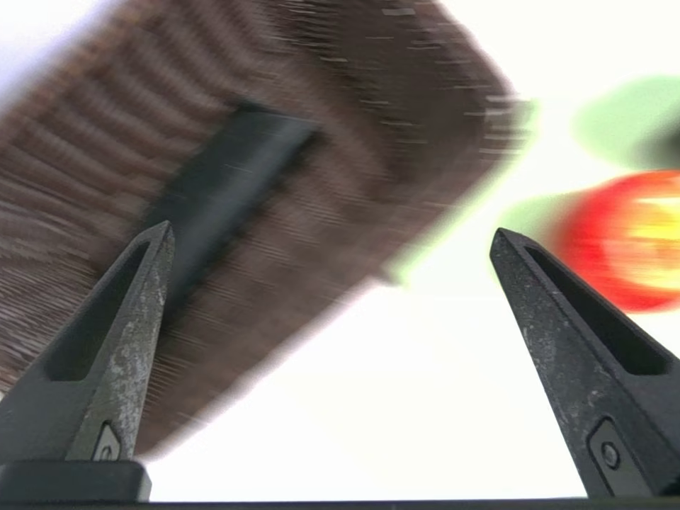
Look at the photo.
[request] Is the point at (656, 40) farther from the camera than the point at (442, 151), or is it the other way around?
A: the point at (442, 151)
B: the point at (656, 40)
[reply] B: the point at (656, 40)
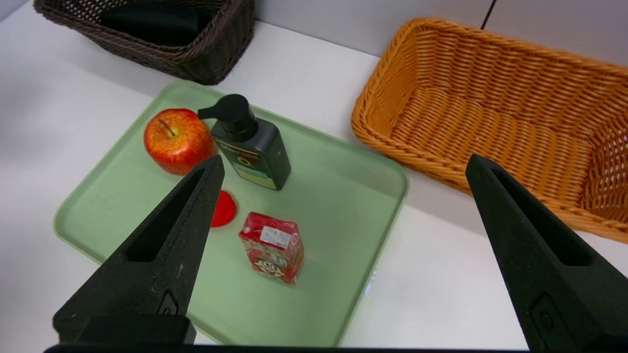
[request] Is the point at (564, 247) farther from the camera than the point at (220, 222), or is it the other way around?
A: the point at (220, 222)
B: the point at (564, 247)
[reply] A: the point at (220, 222)
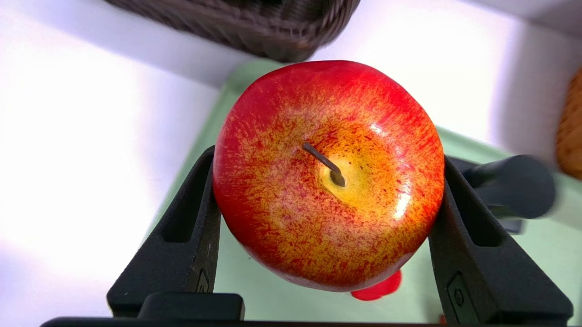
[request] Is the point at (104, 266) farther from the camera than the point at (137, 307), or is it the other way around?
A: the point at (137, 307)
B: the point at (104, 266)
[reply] B: the point at (104, 266)
